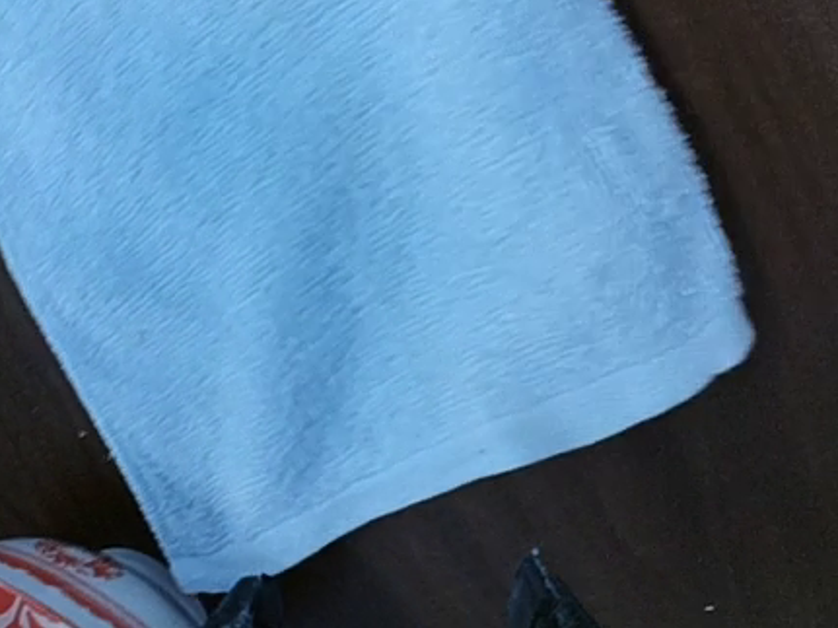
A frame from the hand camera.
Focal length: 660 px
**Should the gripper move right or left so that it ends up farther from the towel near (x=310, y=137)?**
right

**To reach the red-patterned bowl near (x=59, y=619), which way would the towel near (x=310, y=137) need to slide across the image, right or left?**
left

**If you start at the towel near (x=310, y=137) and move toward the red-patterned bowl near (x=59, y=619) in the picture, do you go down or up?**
down

